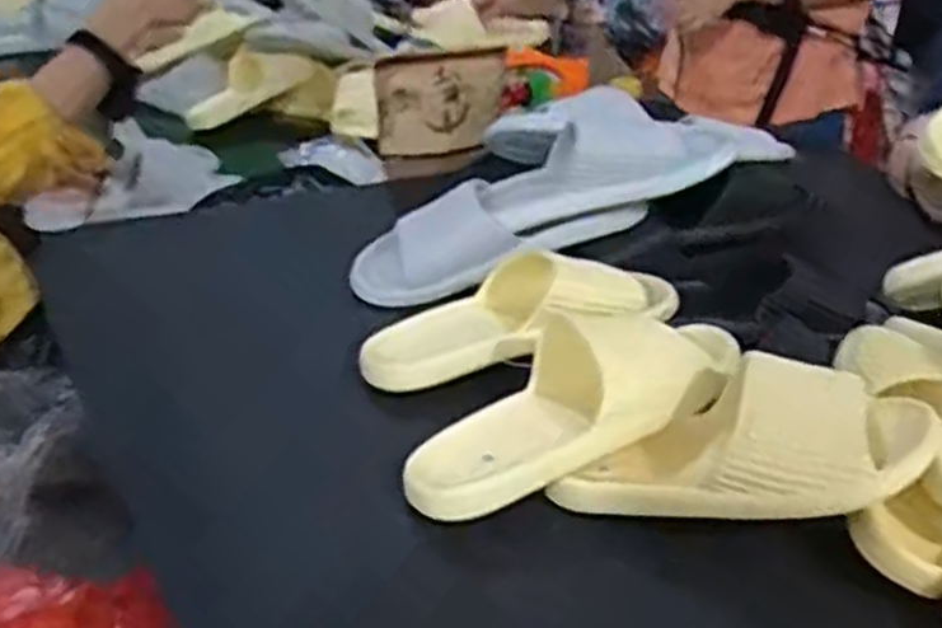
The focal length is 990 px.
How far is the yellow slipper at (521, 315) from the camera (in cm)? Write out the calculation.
Edges: (358, 368), (661, 280)
Real size across the line of sight ≈ 25.2 cm
Size in pixels = sqrt((661 - 358)^2 + (368 - 280)^2) = 316 px
Depth = focal length * real size / size in pixels = 990 * 25.2 / 316 = 78.9 cm
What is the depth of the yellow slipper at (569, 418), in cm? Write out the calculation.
Edges: (405, 498), (732, 336)
Real size across the line of sight ≈ 24.9 cm
Size in pixels = sqrt((732 - 405)^2 + (498 - 336)^2) = 365 px
Depth = focal length * real size / size in pixels = 990 * 24.9 / 365 = 67.5 cm
